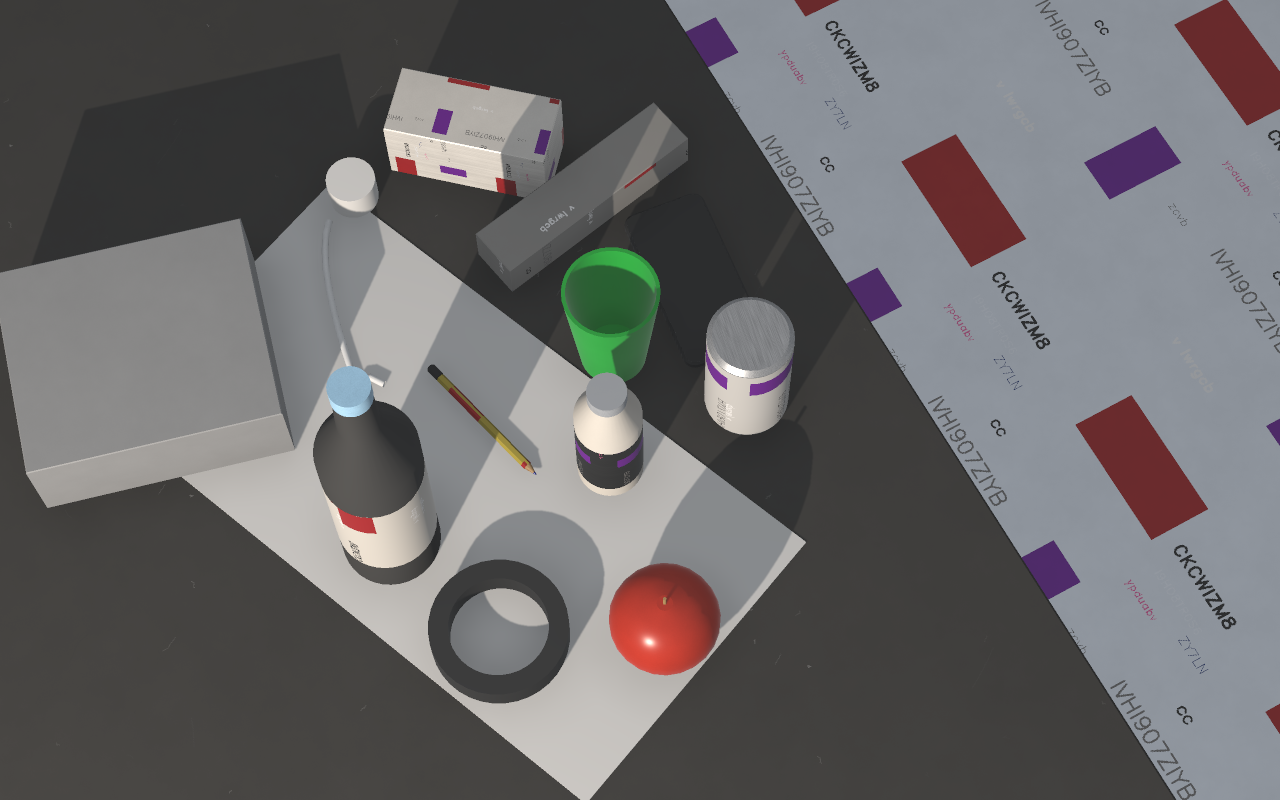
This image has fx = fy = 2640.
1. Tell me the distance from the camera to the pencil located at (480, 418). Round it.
The z-distance from the camera to the pencil located at (480, 418) is 2.1 meters.
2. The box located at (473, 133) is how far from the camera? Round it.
The distance between the lens and the box located at (473, 133) is 2.1 meters.
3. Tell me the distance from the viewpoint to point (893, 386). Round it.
By my estimate, point (893, 386) is 2.1 meters from the camera.
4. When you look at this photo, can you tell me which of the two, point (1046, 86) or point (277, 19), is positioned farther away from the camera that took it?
Comparing point (1046, 86) with point (277, 19), the object at greater depth is point (1046, 86).
